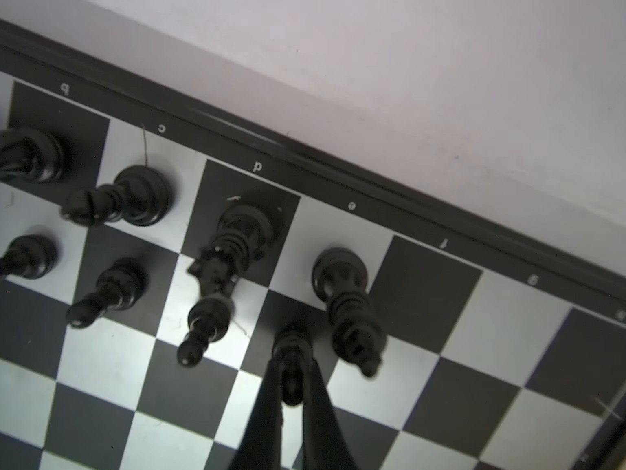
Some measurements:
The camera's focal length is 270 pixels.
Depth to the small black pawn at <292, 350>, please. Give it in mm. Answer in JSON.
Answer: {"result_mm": 99}
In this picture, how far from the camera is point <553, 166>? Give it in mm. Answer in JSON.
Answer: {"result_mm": 119}
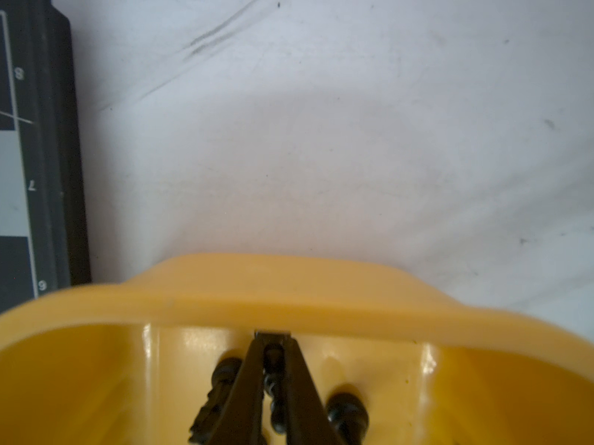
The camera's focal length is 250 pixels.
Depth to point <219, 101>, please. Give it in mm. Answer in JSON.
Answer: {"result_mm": 98}
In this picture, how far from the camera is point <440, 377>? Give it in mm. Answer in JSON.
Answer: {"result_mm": 118}
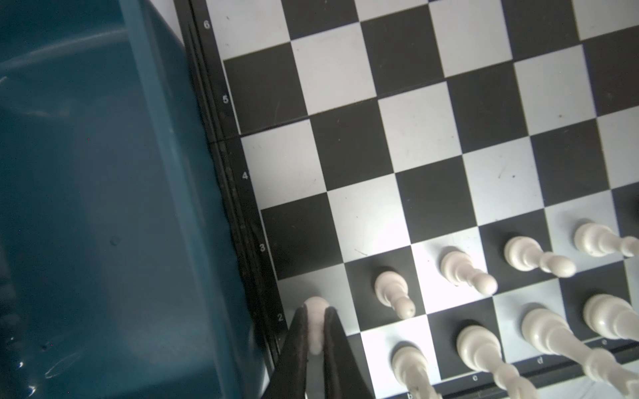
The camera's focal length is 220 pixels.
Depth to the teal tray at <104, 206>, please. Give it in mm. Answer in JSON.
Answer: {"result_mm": 130}
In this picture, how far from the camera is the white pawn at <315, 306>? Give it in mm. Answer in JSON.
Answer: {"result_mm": 104}
